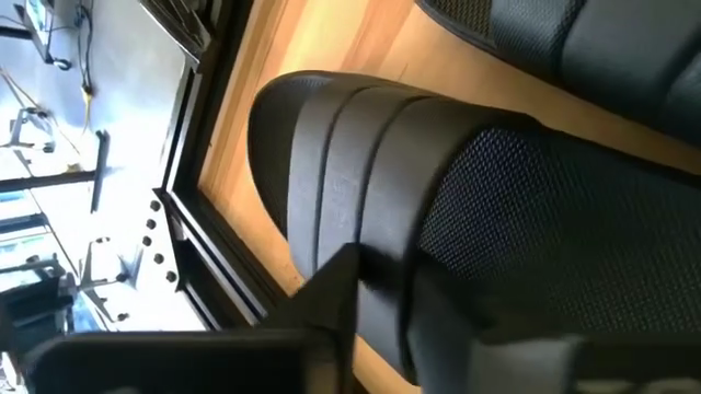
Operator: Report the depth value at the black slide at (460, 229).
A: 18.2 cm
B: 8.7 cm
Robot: B
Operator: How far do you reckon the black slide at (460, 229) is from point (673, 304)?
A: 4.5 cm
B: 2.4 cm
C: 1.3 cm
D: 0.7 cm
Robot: A
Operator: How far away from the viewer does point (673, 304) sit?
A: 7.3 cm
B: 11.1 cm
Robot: A
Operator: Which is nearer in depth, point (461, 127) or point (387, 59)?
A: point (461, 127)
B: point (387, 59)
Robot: A
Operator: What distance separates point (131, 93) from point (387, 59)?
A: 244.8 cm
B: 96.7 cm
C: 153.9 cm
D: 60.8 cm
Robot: A
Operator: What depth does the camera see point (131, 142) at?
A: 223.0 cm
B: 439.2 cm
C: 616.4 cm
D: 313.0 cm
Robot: A
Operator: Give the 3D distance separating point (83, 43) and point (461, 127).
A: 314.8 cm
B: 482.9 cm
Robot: A
